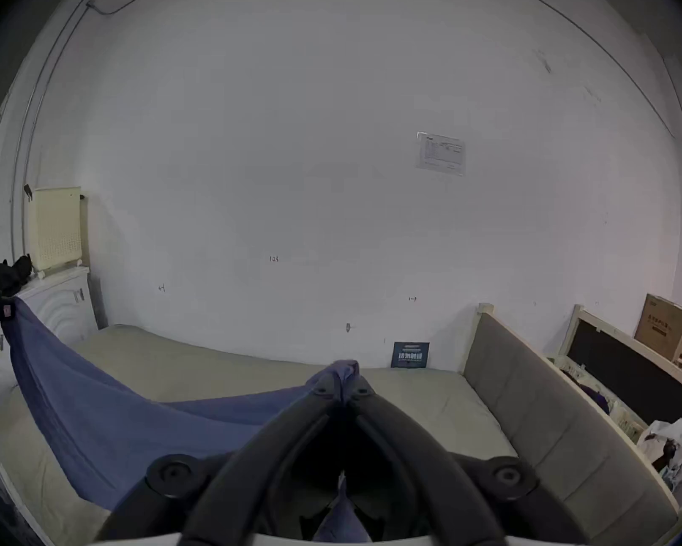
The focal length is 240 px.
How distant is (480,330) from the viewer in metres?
0.934

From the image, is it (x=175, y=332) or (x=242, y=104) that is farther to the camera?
(x=175, y=332)

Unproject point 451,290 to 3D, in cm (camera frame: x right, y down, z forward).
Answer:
(49.8, 8.0, 101.4)

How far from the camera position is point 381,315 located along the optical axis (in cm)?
104.3

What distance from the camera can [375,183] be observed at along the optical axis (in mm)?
916

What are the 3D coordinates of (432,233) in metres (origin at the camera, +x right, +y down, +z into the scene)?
(0.388, -0.169, 0.959)

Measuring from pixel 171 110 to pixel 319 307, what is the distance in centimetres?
123.0

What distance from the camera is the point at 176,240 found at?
3.189 ft

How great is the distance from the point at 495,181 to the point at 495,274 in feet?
1.422

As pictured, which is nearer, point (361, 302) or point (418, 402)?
point (418, 402)

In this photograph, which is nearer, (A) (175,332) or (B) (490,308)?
(B) (490,308)

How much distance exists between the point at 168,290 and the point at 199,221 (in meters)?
0.411

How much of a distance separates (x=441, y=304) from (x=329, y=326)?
51.7 centimetres

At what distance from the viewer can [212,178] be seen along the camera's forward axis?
908 millimetres

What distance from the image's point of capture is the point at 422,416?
730 mm

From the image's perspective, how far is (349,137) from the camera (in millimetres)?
872

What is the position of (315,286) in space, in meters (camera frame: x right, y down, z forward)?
(-0.109, 0.056, 1.015)

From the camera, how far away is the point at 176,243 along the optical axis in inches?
38.38

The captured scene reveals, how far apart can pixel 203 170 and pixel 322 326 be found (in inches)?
34.84

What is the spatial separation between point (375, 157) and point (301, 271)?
56.0 centimetres

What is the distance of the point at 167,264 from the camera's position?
99.9 centimetres
